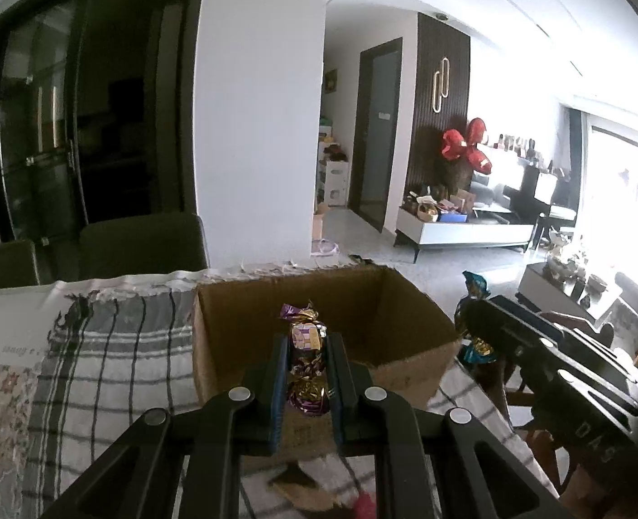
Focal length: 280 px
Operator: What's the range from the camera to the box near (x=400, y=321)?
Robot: 31.8 cm
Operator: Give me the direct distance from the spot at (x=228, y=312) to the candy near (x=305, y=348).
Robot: 19.7 cm
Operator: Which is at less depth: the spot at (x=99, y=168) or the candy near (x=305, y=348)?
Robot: the candy near (x=305, y=348)
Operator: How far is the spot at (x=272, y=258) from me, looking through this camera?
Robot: 148.2 cm
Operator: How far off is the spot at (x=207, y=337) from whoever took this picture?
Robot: 27.6 cm
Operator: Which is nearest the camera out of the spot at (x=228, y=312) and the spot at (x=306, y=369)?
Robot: the spot at (x=306, y=369)
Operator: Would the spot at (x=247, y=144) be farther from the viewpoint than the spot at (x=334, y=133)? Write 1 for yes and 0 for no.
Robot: 0
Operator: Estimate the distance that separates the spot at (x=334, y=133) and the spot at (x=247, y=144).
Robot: 291.6 cm
